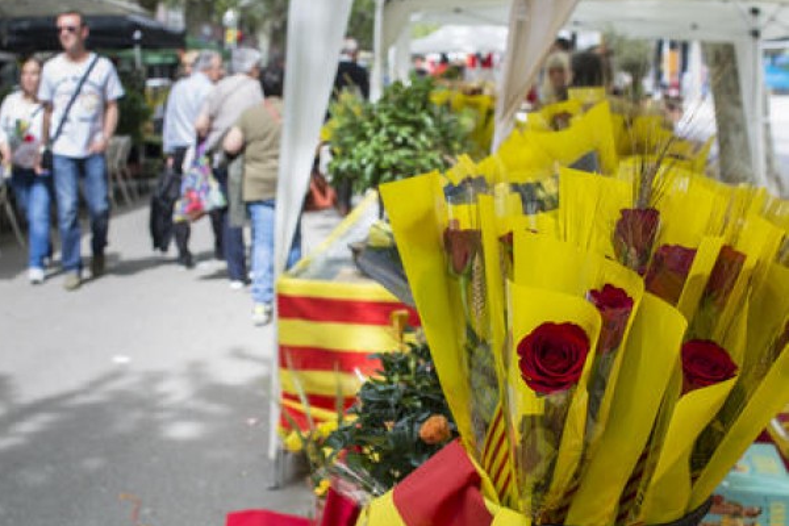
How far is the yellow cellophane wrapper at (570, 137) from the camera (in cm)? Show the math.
Endpoints: (527, 130), (615, 130)
True span ~ 25.8 cm
Apparent span = 615 - 527 = 88 px
Focal length ~ 1090 px
Depth = focal length * true span / apparent span = 1090 * 25.8 / 88 = 319.6 cm
